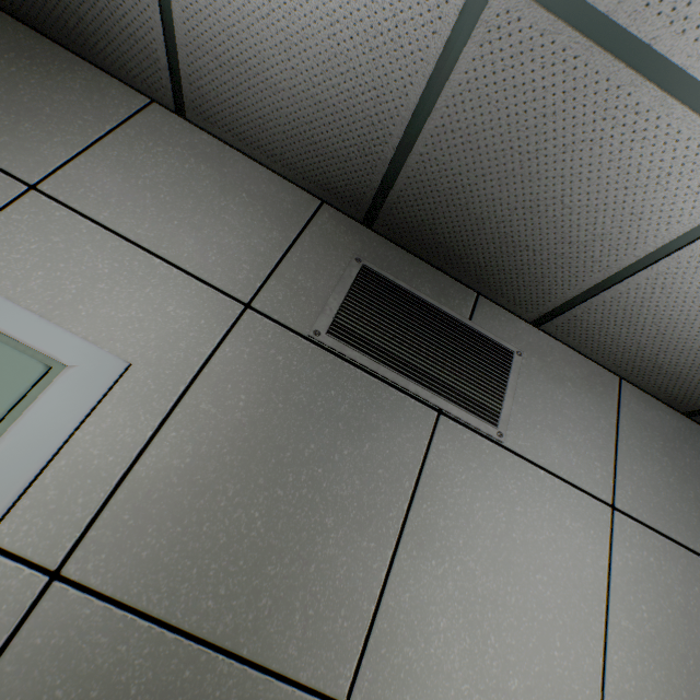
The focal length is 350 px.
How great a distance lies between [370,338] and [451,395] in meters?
0.43

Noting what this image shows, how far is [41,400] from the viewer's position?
108cm

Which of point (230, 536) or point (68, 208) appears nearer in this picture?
point (230, 536)

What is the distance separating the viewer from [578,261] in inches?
56.4

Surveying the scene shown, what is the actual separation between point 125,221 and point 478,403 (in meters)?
1.66

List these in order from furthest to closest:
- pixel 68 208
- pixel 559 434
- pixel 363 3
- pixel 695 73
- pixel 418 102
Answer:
pixel 559 434
pixel 68 208
pixel 418 102
pixel 363 3
pixel 695 73

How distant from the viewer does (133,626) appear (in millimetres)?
973

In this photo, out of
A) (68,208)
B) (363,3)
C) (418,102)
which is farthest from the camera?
(68,208)

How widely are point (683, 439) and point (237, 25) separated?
9.12ft

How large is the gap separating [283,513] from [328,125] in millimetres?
1465

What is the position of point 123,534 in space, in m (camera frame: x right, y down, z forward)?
(-0.67, 0.55, 1.04)

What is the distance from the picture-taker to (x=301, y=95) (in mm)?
1336

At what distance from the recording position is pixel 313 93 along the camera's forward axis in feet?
4.30

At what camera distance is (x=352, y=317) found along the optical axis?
5.01ft

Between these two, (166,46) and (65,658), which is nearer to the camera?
(65,658)

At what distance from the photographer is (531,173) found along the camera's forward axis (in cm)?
123

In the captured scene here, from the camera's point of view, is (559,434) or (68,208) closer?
(68,208)

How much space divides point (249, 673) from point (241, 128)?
2010 millimetres

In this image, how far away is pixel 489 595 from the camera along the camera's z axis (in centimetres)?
128

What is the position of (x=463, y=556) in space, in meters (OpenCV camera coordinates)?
(0.42, 0.77, 1.31)

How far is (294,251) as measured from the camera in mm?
1582

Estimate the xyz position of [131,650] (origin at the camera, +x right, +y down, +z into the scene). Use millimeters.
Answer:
(-595, 819, 955)

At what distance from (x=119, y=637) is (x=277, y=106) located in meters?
1.85
